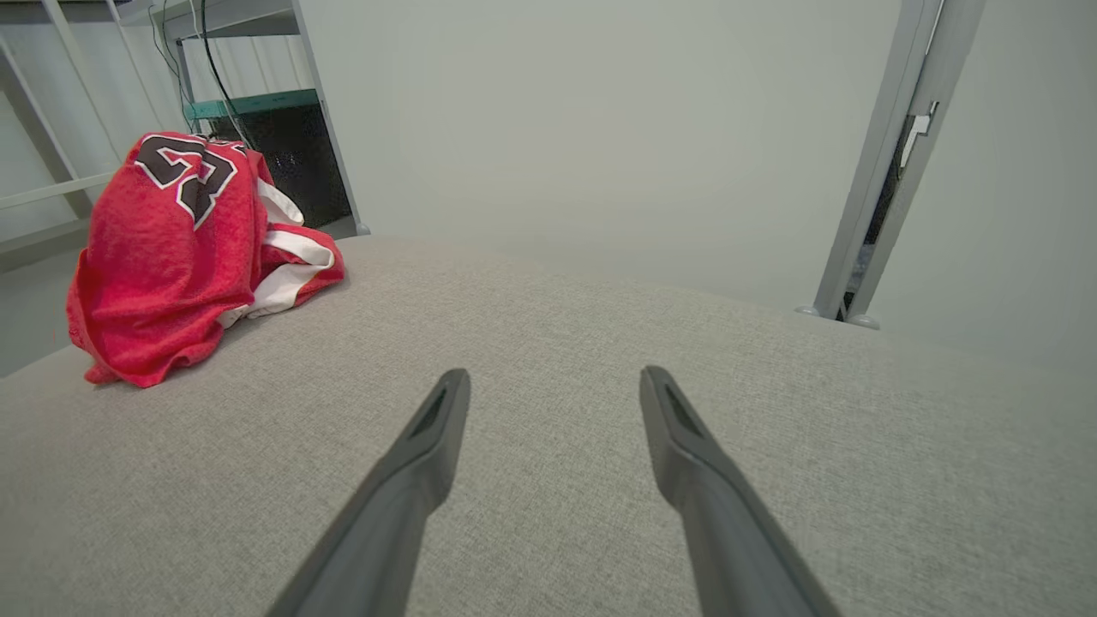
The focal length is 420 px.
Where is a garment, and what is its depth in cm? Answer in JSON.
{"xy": [183, 248], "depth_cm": 30.5}
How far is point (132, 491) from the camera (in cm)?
21.7
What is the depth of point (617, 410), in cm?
24.0
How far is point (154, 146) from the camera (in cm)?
31.2
